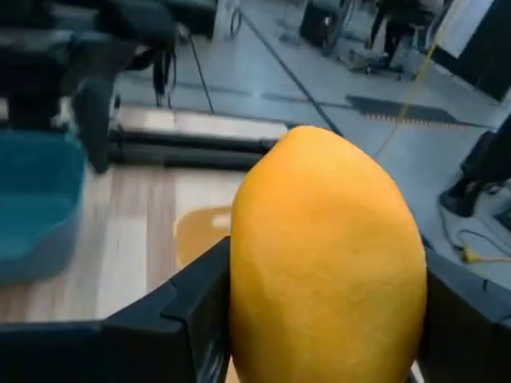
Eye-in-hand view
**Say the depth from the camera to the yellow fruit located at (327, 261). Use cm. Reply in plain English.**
Depth: 7.7 cm.

